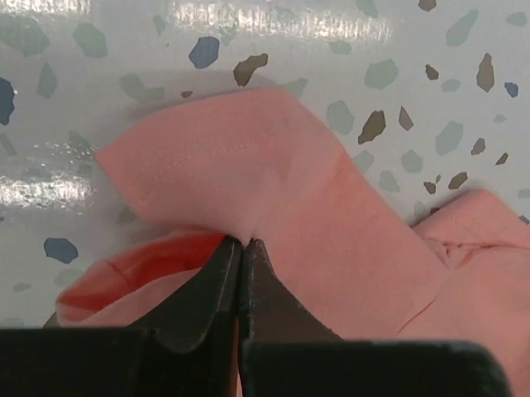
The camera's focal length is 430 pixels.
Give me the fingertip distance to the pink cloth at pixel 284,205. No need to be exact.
2 in.
